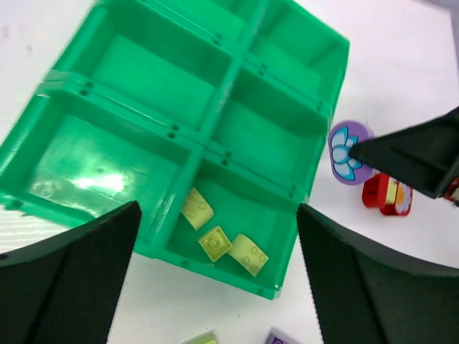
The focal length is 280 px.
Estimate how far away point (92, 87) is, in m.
0.260
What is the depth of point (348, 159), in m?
0.272
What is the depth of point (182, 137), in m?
0.281
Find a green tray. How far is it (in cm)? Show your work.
Position in the image: (143, 79)
Edges: (50, 70), (318, 162)
Size in the image = sqrt((318 - 50)**2 + (162 - 70)**2) = 283 px
Real size ~ 34.0 cm
Depth = focal length * real size / size in the image = 280 * 34.0 / 283 = 33.6 cm
